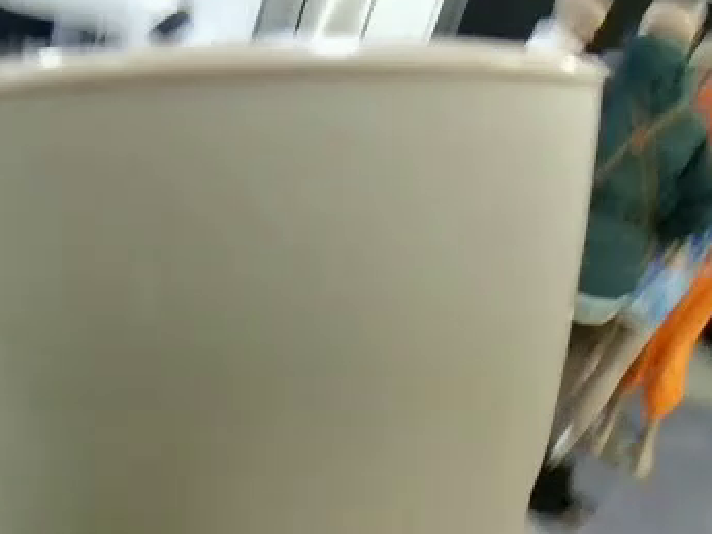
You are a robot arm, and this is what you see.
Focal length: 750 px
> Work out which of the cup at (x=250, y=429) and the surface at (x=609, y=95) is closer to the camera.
The cup at (x=250, y=429)
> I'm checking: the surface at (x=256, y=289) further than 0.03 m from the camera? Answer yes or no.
Yes
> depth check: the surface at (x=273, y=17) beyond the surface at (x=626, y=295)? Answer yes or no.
Yes
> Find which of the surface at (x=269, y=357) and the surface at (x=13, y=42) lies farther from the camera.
The surface at (x=13, y=42)
